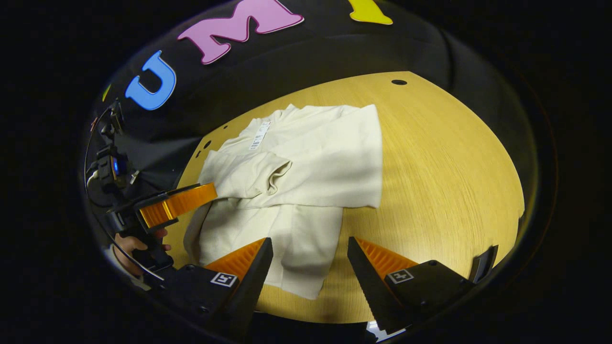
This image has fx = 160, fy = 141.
Operator: Camera-wise, pixel x=375, y=168 or the garment at x=306, y=181, which is closer? Reply in plain English.
Robot: Measured from the camera, the closer of pixel x=375, y=168 and the garment at x=306, y=181 is pixel x=375, y=168.
Operator: Camera-wise, pixel x=374, y=264 or pixel x=387, y=109, which is closer? Reply in plain English.
Robot: Measured from the camera, the closer of pixel x=374, y=264 and pixel x=387, y=109 is pixel x=374, y=264.
Operator: Camera-wise, pixel x=200, y=97 or pixel x=382, y=188, which is closer? Reply in plain English.
Robot: Measured from the camera, the closer of pixel x=200, y=97 and pixel x=382, y=188 is pixel x=382, y=188.
